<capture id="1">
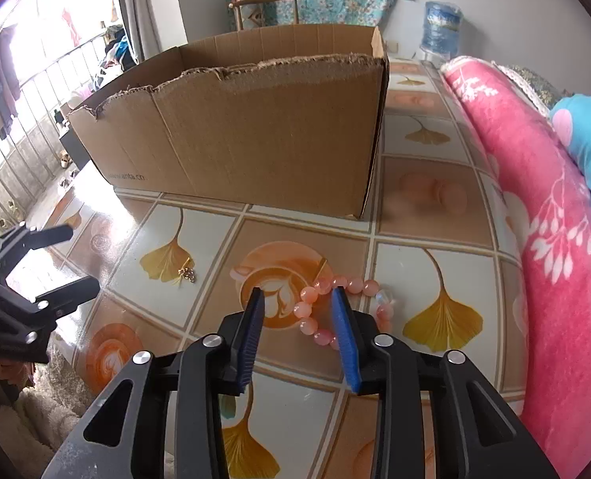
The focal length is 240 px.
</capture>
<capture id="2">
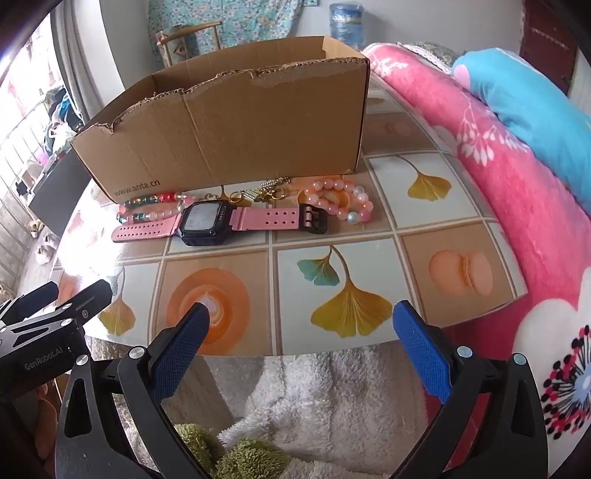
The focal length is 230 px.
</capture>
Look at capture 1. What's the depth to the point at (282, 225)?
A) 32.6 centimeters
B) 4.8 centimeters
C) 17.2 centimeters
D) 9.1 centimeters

C) 17.2 centimeters

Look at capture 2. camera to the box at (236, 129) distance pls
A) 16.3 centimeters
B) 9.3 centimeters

A) 16.3 centimeters

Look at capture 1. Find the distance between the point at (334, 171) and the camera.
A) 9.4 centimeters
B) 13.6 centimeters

B) 13.6 centimeters

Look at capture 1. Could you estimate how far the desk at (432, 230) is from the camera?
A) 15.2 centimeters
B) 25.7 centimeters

A) 15.2 centimeters

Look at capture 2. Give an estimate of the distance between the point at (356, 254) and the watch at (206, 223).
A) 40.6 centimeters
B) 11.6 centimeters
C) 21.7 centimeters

B) 11.6 centimeters

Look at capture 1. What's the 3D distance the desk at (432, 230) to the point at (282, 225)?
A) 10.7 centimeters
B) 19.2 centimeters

A) 10.7 centimeters

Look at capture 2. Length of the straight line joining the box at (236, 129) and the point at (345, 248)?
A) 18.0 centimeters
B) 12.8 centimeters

B) 12.8 centimeters

